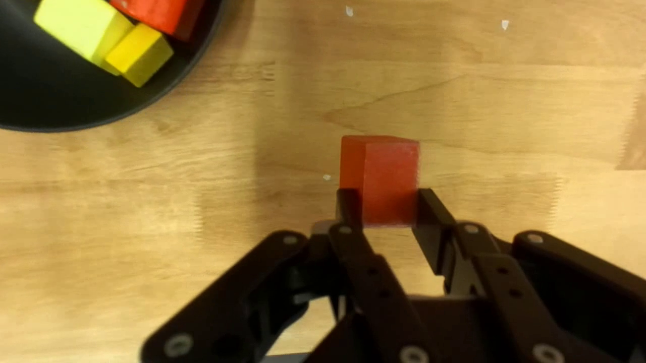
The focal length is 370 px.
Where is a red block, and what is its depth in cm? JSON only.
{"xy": [380, 158], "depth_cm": 15.5}
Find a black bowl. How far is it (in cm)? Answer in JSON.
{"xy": [61, 96], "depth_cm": 18.7}
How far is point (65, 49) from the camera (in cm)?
21.0
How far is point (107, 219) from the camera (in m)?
0.24
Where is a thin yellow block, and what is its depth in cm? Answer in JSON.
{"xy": [138, 57], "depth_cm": 18.1}
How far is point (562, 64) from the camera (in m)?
0.26
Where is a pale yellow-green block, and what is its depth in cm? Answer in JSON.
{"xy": [84, 23], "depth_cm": 17.9}
